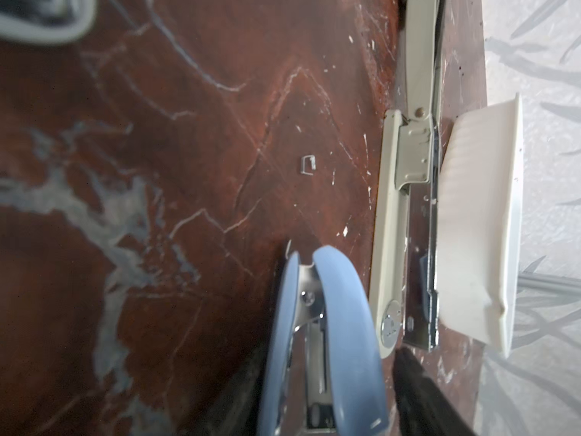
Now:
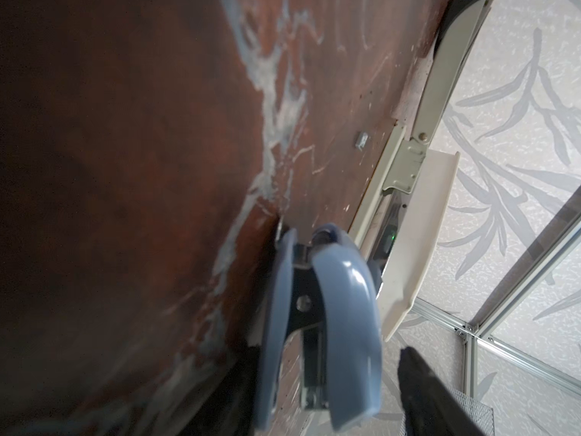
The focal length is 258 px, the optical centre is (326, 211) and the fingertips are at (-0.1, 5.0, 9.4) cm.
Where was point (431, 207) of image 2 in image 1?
[493, 177]
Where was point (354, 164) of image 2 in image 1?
[317, 189]
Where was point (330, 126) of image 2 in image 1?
[223, 181]
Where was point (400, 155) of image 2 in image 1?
[402, 144]
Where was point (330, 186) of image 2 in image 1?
[281, 227]
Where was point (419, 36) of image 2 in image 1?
[359, 21]
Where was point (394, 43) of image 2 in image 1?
[300, 55]
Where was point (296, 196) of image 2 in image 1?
[208, 262]
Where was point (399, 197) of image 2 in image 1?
[420, 189]
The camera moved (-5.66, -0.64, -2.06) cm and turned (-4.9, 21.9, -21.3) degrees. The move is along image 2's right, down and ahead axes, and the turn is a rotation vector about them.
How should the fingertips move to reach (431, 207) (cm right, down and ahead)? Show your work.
Match in image 1: (493, 177)
Lens distortion: small
Without the rotation = (493, 177) rotated by (4.9, -21.9, 21.3) degrees = (383, 199)
Disparity in x = 383 - 431 = -48 px
Pixels from centre = 383 - 326 = 57 px
Depth = (focal length * move right - pixels from centre * move ahead) / disparity = (258 * (-5.66) - 57 * (-2.06)) / (-48) = (-1460.28 - (-117.42)) / (-48) = -1342.86 / (-48) = 28.0 cm
Right of the camera = (x - centre x) * depth / focal length = (431 - 326) * 28.0 / 258 = 11.4 cm
Down from the camera = (y - centre y) * depth / focal length = (207 - 211) * 28.0 / 258 = -0.4 cm
From the fingertips = (right, down, depth) - fingertips = (11.4, -0.4, 28.0) - (-0.1, 5.0, 9.4) = (11.5, -5.4, 18.6) cm
Would closing now pinch that exact spot? no
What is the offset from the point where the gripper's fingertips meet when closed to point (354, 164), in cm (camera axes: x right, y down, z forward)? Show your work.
Match in image 1: (317, 189)
Lens distortion: small
Without the rotation = (317, 189) rotated by (4.9, -21.9, 21.3) degrees = (228, 143)
Disparity in x = 228 - 354 = -126 px
Pixels from centre = 228 - 326 = -98 px
Depth = (focal length * move right - pixels from centre * move ahead) / disparity = (258 * (-5.66) - (-98) * (-2.06)) / (-126) = (-1460.28 - 201.88) / (-126) = -1662.16 / (-126) = 13.2 cm
Right of the camera: about 1.4 cm
Down from the camera: about -2.2 cm
From the fingertips = (right, down, depth) - fingertips = (1.4, -2.2, 13.2) - (-0.1, 5.0, 9.4) = (1.5, -7.2, 3.8) cm
Would closing now pinch that exact spot? no
